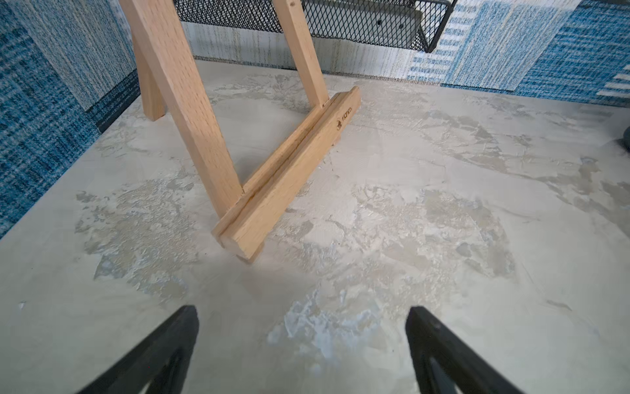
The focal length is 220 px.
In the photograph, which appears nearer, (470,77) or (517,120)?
(517,120)

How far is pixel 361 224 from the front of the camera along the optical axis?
0.198 m

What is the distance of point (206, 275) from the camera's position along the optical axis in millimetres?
164

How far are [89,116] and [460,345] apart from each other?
42.6cm

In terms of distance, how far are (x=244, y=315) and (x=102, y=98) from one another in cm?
35.2

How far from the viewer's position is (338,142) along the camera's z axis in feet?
0.858

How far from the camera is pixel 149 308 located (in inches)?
5.90

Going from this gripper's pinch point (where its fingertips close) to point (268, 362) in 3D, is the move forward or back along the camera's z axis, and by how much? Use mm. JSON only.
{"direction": "forward", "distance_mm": 42}

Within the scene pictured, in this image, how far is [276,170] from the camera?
0.534ft

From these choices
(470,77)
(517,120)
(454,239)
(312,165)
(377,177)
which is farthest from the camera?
(470,77)

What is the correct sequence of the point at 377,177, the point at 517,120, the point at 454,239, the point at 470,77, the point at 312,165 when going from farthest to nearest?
the point at 470,77
the point at 517,120
the point at 377,177
the point at 454,239
the point at 312,165

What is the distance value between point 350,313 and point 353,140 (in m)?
0.179

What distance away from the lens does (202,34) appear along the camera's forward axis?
0.353m

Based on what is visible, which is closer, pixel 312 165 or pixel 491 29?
pixel 312 165

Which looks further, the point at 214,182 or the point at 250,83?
the point at 250,83

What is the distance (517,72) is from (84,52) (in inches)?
25.33

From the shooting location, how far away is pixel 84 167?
21.5 cm

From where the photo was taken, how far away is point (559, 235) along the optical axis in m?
0.207

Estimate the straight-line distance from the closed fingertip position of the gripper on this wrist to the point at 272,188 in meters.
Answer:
0.073

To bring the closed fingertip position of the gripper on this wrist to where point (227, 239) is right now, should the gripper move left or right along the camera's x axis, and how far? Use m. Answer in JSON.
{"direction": "left", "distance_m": 0.044}

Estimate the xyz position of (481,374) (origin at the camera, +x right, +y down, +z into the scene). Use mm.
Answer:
(52, 50, 64)

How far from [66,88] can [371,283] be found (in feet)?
1.282

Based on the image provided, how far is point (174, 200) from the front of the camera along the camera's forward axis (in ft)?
0.659

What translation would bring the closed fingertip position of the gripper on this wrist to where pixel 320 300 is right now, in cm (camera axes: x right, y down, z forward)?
(1.1, 2.4, 6.4)

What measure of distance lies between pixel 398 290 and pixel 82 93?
41.6cm

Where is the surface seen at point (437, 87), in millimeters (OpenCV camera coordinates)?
(217, -158, 358)

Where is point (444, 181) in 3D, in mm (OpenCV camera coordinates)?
(151, -10, 236)
